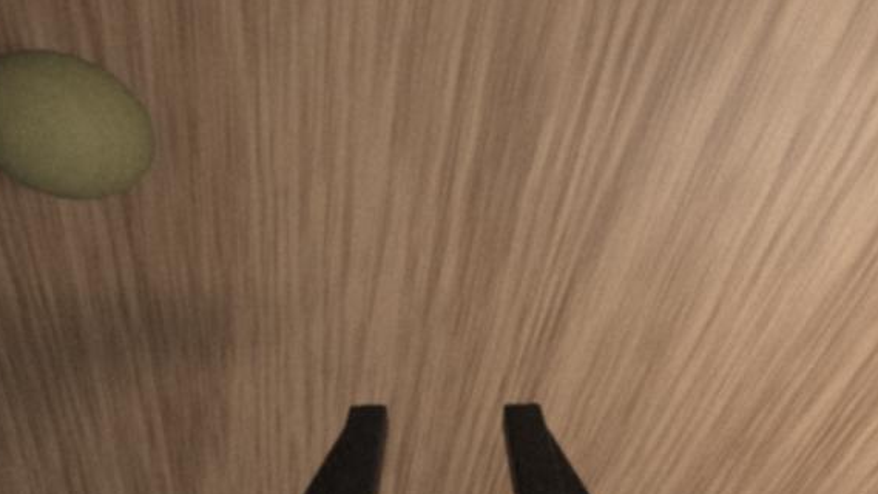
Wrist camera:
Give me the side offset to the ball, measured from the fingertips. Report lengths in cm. 9.7 left
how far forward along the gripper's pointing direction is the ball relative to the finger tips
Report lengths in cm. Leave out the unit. 3.8
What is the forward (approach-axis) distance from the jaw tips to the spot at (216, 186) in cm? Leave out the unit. 7.5
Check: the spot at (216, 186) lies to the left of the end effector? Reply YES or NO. YES.
